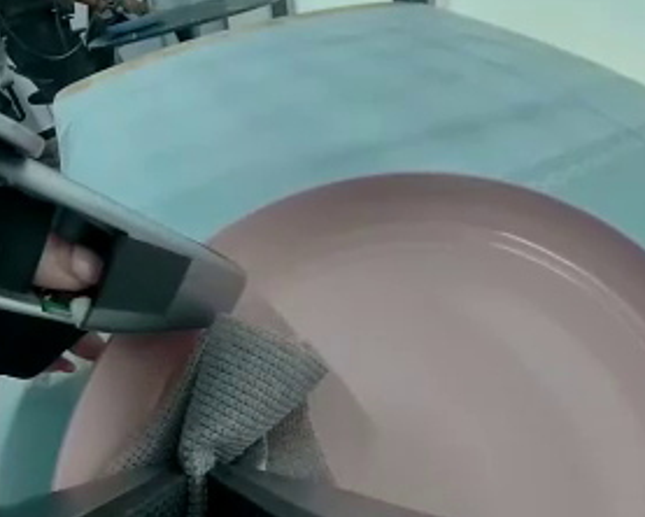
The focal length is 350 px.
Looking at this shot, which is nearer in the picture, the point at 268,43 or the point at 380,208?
the point at 380,208

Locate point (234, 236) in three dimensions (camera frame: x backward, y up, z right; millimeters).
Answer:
(-150, 10, -37)

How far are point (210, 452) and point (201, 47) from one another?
627 mm

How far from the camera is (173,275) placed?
9.1 centimetres

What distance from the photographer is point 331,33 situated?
0.53 metres

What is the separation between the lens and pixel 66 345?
0.357 ft

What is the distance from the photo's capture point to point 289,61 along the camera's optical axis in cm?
42.8

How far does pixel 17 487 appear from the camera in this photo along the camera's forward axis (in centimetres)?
8.7

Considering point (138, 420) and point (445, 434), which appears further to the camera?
point (445, 434)

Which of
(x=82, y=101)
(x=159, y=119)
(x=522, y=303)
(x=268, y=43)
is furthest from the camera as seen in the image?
(x=268, y=43)

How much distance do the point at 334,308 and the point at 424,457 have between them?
70mm

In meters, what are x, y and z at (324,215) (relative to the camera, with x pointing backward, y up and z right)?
(-0.173, 0.021, 0.001)

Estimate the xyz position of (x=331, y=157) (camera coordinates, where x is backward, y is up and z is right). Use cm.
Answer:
(-25.6, 7.2, 0.8)

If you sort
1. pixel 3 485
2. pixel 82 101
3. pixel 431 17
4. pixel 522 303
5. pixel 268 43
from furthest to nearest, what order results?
pixel 431 17 > pixel 268 43 > pixel 82 101 > pixel 522 303 > pixel 3 485

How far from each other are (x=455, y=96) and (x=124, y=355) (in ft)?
1.18

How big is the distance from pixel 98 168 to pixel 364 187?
8.98 inches

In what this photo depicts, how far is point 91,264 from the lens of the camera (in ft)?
0.23

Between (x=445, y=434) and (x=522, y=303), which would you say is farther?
(x=522, y=303)

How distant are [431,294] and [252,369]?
0.09m

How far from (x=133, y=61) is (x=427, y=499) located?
72.0 cm

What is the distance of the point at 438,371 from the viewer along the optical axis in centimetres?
14.3

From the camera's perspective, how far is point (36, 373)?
0.10 metres

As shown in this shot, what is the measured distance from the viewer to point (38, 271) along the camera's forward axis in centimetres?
6.2
